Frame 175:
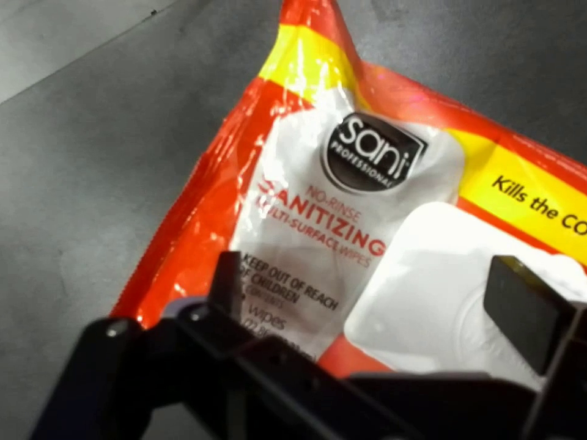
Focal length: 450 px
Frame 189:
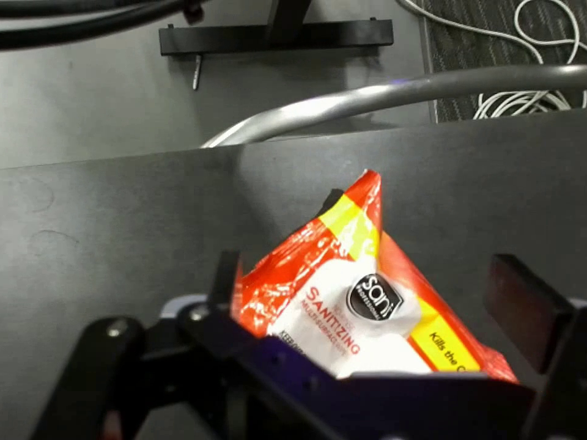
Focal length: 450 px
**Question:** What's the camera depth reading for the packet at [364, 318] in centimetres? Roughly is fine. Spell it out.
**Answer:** Twenty-six centimetres.

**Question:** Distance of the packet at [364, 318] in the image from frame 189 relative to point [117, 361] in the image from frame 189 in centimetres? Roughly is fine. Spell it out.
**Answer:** Nineteen centimetres.

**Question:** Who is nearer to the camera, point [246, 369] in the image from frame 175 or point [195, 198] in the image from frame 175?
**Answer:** Point [246, 369] in the image from frame 175.

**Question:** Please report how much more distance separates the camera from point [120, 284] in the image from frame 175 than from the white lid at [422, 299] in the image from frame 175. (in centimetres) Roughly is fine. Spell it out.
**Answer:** Five centimetres.

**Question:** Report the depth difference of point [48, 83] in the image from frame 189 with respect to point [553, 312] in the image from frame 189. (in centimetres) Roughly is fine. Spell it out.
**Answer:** Ninety-three centimetres.

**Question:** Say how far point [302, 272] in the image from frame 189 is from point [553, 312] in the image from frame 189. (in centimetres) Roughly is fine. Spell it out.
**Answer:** Sixteen centimetres.

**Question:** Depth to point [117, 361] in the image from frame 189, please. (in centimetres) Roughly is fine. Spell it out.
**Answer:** Ten centimetres.

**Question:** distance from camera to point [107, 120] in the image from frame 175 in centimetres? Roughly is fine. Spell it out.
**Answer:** Twenty-one centimetres.

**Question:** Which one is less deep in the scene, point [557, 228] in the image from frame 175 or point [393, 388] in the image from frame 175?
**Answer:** Point [393, 388] in the image from frame 175.

